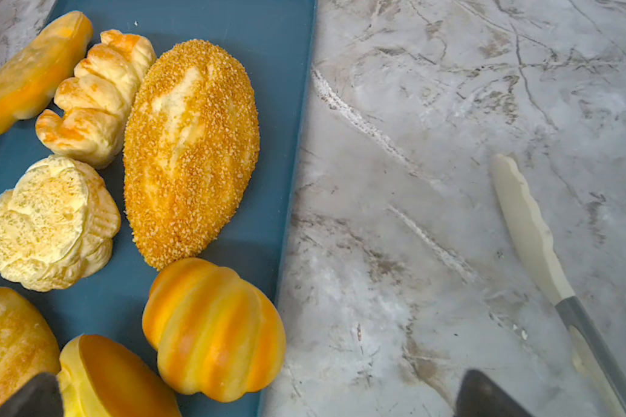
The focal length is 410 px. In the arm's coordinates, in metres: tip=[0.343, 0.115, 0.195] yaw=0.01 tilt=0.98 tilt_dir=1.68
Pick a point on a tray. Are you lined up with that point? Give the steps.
Tray: at (253, 11)
Spot straight below the gripper: (300, 399)
Gap right in the picture ≈ -0.026 m
Gap up in the picture ≈ 0.303 m
Picture right, in the arm's axes = (cos(yaw), sin(yaw)) = (cos(0.01), sin(0.01)) = (1.000, 0.010)
Picture up, in the arm's axes = (-sin(yaw), cos(yaw)) = (-0.010, 1.000)
Move = gap right × picture right + gap up × picture up = -0.026 × (1.000, 0.010) + 0.303 × (-0.010, 1.000) = (-0.029, 0.303) m
Target = tip + move = (0.343, 0.115) + (-0.029, 0.303) = (0.314, 0.418) m
Distance to move = √((-0.029)² + 0.303²) = 0.304 m
Lined up (within 0.02 m)? 0.304 ≥ 0.02, so no
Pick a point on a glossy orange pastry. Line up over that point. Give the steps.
Glossy orange pastry: at (15, 95)
Spot straight below the gripper: (300, 399)
Gap right in the picture ≈ -0.214 m
Gap up in the picture ≈ 0.203 m
Picture right, in the arm's axes = (cos(yaw), sin(yaw)) = (cos(0.01), sin(0.01)) = (1.000, 0.010)
Picture up, in the arm's axes = (-sin(yaw), cos(yaw)) = (-0.010, 1.000)
Move = gap right × picture right + gap up × picture up = -0.214 × (1.000, 0.010) + 0.203 × (-0.010, 1.000) = (-0.216, 0.201) m
Target = tip + move = (0.343, 0.115) + (-0.216, 0.201) = (0.127, 0.316) m
Distance to move = √((-0.216)² + 0.201²) = 0.295 m
Lined up before the move (within 0.02 m)? 0.295 ≥ 0.02, so no
